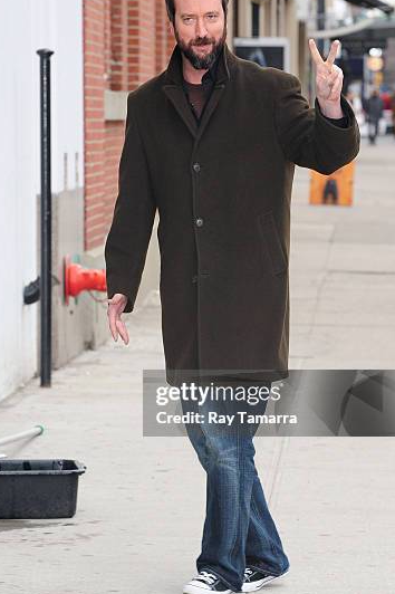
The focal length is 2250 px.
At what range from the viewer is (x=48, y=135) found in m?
13.2

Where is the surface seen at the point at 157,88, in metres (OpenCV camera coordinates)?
(-0.13, -0.68, 7.34)

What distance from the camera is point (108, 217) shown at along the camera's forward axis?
1831cm

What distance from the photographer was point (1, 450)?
10832 mm

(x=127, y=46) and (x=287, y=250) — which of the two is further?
(x=127, y=46)

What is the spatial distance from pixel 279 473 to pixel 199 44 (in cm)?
365

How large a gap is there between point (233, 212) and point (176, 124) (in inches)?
14.0

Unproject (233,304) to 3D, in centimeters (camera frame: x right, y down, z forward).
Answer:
(12, 2, 720)

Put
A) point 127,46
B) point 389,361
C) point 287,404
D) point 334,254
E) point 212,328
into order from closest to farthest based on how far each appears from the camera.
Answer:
1. point 212,328
2. point 287,404
3. point 389,361
4. point 127,46
5. point 334,254

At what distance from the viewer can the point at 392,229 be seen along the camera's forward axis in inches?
1208

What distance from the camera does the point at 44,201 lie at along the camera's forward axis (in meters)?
13.3

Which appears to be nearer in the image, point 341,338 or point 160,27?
point 341,338

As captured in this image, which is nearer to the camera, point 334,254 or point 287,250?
point 287,250

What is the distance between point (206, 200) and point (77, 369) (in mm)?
7511

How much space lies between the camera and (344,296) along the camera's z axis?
20434 millimetres

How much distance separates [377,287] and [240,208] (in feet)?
47.3

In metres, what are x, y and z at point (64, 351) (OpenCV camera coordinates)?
(-0.87, 0.35, 14.68)

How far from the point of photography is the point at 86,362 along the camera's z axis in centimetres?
1509

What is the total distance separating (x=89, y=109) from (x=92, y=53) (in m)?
0.41

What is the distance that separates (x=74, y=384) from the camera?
539 inches

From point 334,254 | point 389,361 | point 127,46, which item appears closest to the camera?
point 389,361

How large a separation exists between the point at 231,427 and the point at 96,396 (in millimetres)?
5957

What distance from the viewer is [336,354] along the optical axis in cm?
1549
